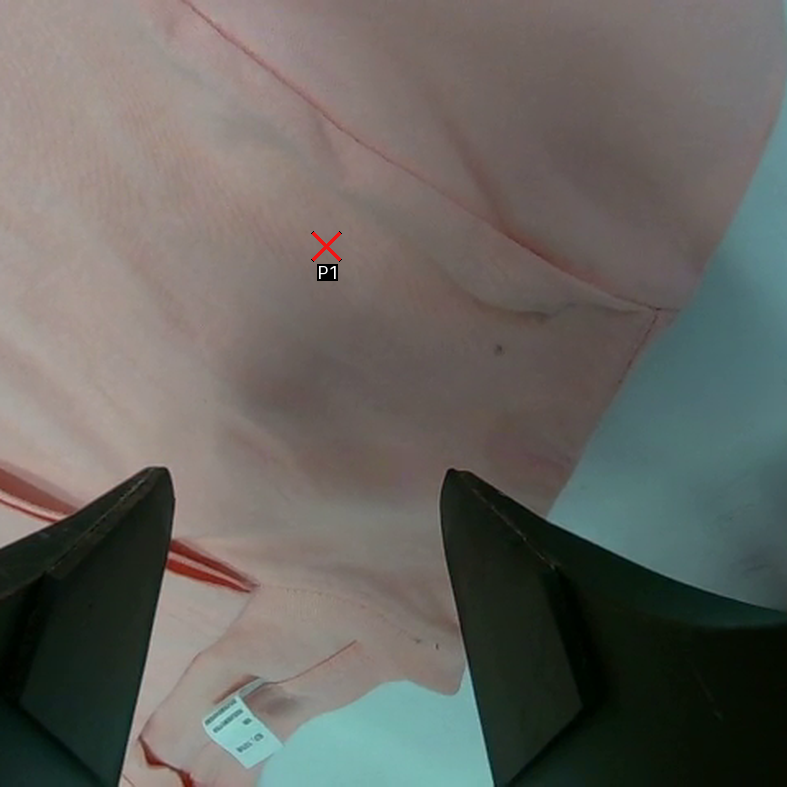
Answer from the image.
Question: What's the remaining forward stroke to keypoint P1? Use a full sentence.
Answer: In the gripper's forward direction, the gap from the tips to keypoint P1 measures 4.0 cm.

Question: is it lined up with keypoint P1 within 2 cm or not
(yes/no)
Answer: No.

